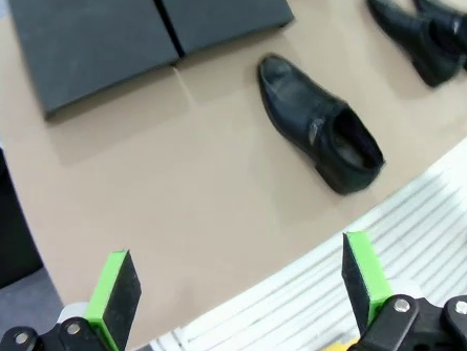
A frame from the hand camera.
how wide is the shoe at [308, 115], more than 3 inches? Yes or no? yes
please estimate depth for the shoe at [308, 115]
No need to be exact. The shoe at [308, 115] lies at roughly 22 inches from the camera.
